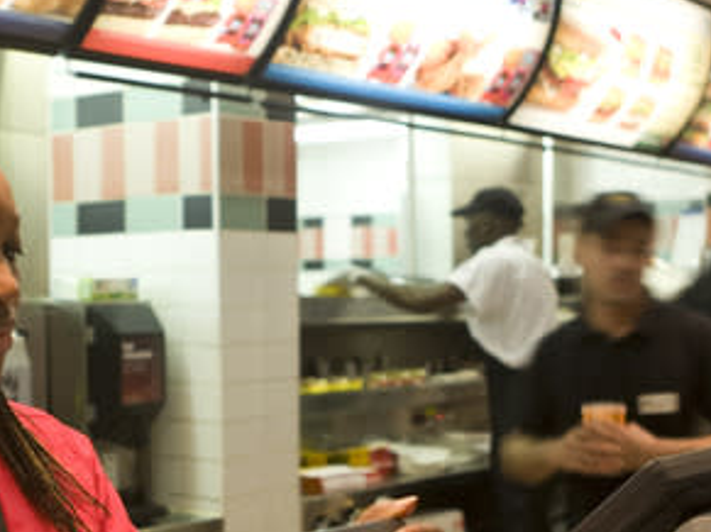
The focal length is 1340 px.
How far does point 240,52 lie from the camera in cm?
411

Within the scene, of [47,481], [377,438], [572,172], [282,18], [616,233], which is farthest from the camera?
[572,172]

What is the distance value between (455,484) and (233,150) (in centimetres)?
200

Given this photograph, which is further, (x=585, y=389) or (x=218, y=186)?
(x=218, y=186)

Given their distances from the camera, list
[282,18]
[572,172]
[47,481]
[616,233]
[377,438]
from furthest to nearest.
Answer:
[572,172] > [377,438] > [282,18] > [616,233] > [47,481]

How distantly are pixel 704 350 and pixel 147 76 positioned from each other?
1817 millimetres

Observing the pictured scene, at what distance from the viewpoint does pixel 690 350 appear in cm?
357

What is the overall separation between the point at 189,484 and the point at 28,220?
3.40ft

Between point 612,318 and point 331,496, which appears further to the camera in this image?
point 331,496

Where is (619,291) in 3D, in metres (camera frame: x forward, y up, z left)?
(3.54, -0.07, -0.66)

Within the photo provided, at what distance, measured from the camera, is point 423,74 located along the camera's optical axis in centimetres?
487

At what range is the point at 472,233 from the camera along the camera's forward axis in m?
5.62

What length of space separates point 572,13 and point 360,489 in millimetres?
2101

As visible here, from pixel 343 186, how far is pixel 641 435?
5886 mm

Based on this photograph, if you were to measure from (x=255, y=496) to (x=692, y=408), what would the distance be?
1.54m

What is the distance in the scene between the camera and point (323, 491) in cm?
479

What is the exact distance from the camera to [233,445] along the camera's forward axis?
435 centimetres

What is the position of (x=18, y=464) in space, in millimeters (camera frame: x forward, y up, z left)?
(1351, -207, 350)

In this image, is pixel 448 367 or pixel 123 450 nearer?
pixel 123 450

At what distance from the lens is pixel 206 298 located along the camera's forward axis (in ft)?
14.2

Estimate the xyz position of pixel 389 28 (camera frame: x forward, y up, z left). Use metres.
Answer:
(4.60, 0.80, -0.11)

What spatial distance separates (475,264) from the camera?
5350 mm

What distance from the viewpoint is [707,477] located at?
163 centimetres
